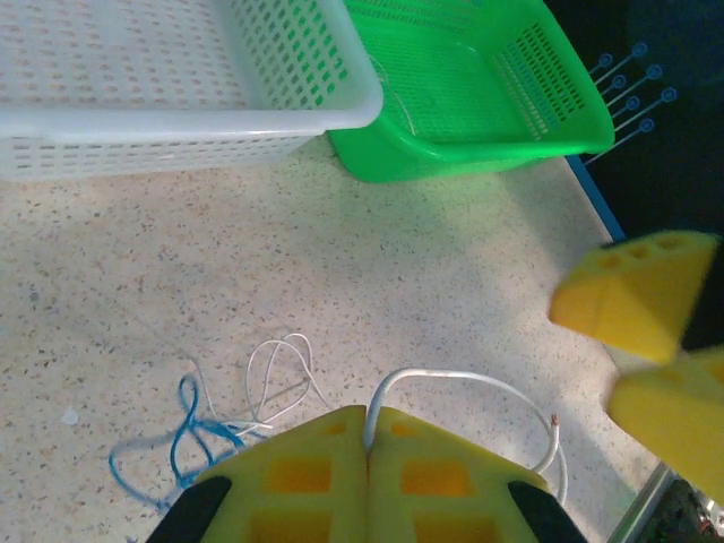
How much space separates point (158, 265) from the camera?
287mm

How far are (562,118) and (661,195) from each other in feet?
0.636

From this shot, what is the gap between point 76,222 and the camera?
27.2 centimetres

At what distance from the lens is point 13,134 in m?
0.176

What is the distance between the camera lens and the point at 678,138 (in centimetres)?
57.8

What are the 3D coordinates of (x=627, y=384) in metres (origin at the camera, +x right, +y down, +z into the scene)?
(0.073, 0.031, 0.120)

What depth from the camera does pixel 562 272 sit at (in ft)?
1.703

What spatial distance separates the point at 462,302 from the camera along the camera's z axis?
1.358 ft

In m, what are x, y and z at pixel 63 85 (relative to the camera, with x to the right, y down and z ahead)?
(-0.201, -0.125, 0.294)

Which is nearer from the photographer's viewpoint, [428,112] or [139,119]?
[139,119]

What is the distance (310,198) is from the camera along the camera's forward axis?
0.371 m

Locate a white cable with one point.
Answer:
[453, 375]

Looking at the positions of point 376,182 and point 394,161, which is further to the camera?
point 376,182

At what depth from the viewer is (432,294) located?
39.9cm

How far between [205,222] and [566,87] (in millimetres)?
473

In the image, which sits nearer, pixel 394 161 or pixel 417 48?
pixel 394 161

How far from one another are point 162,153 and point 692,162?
2.094 ft

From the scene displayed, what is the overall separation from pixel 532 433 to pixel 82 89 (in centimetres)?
45.1
